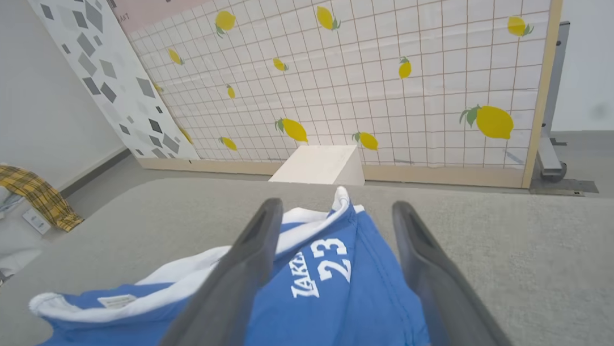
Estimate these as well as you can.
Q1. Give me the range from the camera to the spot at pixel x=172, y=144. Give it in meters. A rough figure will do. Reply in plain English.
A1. I'd estimate 1.35 m.

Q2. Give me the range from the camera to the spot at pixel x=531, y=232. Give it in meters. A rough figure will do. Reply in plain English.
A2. I'd estimate 0.22 m.

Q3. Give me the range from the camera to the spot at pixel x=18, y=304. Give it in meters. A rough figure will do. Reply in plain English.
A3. I'd estimate 0.36 m.

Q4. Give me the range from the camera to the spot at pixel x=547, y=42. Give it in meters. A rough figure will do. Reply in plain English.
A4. I'd estimate 0.51 m.

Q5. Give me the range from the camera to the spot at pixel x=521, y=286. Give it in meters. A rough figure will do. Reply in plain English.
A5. I'd estimate 0.18 m.

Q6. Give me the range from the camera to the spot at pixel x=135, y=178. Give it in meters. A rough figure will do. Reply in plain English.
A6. I'd estimate 1.59 m.

